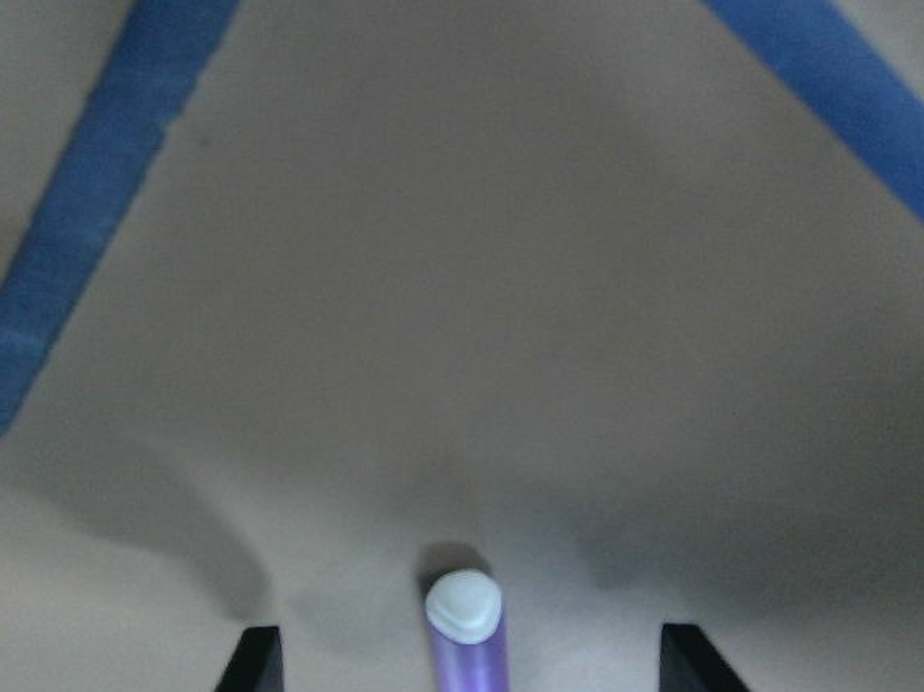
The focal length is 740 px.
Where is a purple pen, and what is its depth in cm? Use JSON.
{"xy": [463, 600], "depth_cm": 14.2}
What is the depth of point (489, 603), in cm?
14.3
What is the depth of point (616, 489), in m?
0.139
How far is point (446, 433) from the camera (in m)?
0.128
